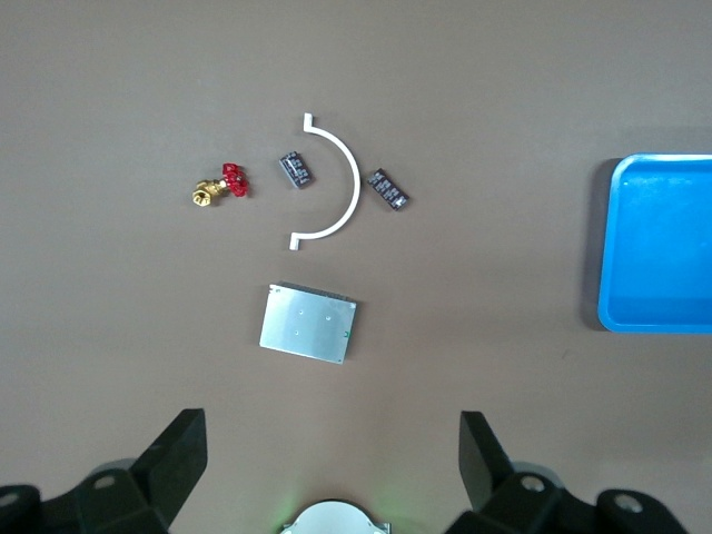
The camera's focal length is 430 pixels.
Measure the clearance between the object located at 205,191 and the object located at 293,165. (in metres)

0.085 m

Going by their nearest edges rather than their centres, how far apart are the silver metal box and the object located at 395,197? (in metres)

0.146 m

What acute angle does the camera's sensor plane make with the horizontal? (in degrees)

9°

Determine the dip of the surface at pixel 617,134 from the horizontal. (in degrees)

0°

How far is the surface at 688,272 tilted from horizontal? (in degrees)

0°

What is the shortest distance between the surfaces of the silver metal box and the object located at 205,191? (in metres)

0.148 m

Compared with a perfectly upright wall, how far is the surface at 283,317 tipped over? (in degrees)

90°

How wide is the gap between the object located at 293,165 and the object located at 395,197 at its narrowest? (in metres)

0.081 m

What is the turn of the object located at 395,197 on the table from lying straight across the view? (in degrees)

44°

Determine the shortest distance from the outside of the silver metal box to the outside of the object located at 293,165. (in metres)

0.140 m

